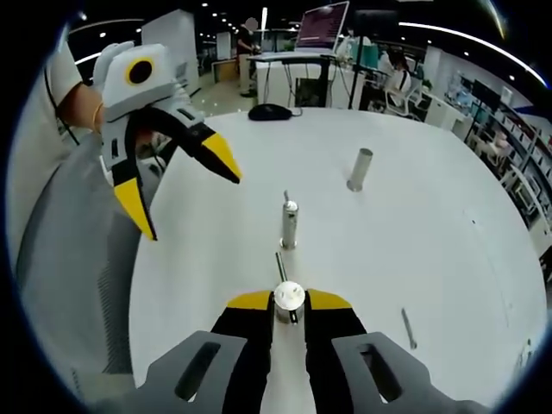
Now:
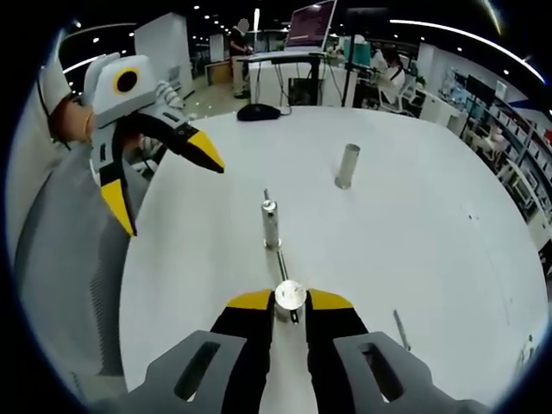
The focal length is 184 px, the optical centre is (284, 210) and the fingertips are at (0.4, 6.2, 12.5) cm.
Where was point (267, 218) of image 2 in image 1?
[288, 219]
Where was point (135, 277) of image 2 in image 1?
[146, 276]
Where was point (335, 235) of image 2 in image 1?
[347, 236]
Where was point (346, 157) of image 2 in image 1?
[359, 161]
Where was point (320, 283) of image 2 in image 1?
[323, 284]
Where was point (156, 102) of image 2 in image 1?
[172, 96]
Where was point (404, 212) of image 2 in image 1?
[412, 216]
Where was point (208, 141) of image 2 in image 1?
[224, 144]
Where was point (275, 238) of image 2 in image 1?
[292, 238]
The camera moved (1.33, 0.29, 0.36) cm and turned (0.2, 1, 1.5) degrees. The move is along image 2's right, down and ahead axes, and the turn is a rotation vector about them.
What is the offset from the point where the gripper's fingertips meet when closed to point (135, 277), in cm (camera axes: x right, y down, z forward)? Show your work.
Same point in image 1: (146, 276)
Lens distortion: too large to triangulate
Depth by eye ≈ 15.5 cm
Right of the camera ≈ -18.0 cm
Down from the camera ≈ 8.1 cm
Offset = (right, down, depth) - fingertips = (-18.0, 8.1, 15.5) - (0.4, 6.2, 12.5) = (-18.4, 1.9, 3.0) cm
If I closed now, would that point be between the fingertips? no
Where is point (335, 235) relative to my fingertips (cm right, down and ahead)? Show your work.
Same point in image 1: (347, 236)
Lens distortion: too large to triangulate
Depth by eye ≈ 20.4 cm
Right of the camera ≈ 5.9 cm
Down from the camera ≈ 2.8 cm
Offset = (right, down, depth) - fingertips = (5.9, 2.8, 20.4) - (0.4, 6.2, 12.5) = (5.5, -3.4, 7.9) cm
If I closed now, would that point be between the fingertips? no
